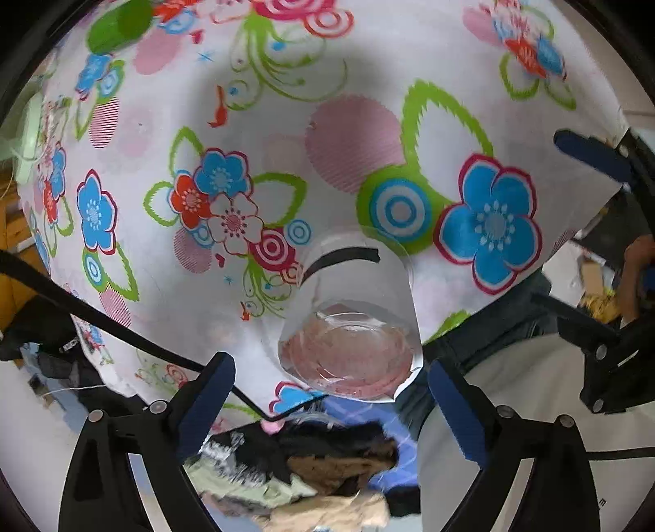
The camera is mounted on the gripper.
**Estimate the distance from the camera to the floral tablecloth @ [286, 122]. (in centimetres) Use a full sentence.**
The distance from the camera to the floral tablecloth @ [286, 122] is 12.4 centimetres.

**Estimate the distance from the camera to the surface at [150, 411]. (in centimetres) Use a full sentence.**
The distance from the camera to the surface at [150, 411] is 6.3 centimetres.

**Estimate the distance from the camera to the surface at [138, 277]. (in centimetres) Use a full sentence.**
The distance from the camera to the surface at [138, 277] is 18.4 centimetres.

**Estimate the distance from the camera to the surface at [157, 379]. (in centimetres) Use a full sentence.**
The distance from the camera to the surface at [157, 379] is 24.9 centimetres.

